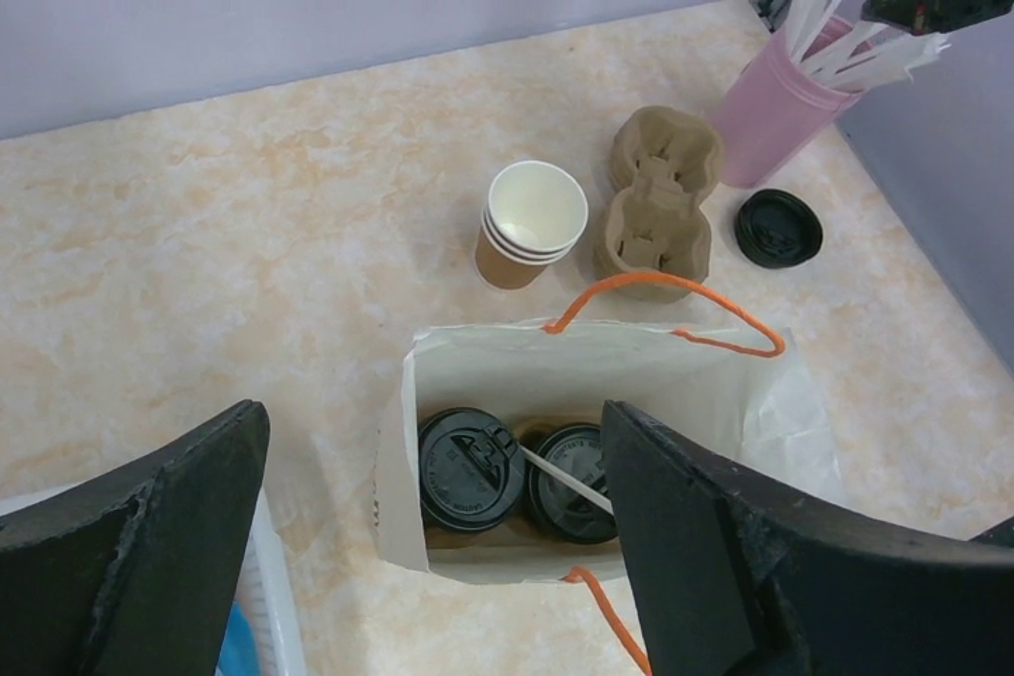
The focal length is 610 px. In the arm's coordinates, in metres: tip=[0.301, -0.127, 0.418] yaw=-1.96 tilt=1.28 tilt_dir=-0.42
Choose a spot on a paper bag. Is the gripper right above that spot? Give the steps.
Paper bag: at (528, 369)
Going straight down, the gripper lands at: (369, 549)
Gap right in the image ≈ 0.090 m
Gap up in the image ≈ 0.096 m
Image right, in the arm's axes = (cos(yaw), sin(yaw)) = (cos(-1.96), sin(-1.96)) = (-0.379, -0.925)
Image up, in the arm's axes = (-sin(yaw), cos(yaw)) = (0.925, -0.379)
Move = gap right × image right + gap up × image up = 0.090 × (-0.379, -0.925) + 0.096 × (0.925, -0.379) = (0.055, -0.120) m
New position = tip + move = (0.301, -0.127) + (0.055, -0.120) = (0.356, -0.247) m
Distance to move = √(0.055² + (-0.120)²) = 0.132 m
Lined up (within 0.02 m)? 0.132 ≥ 0.02, so no
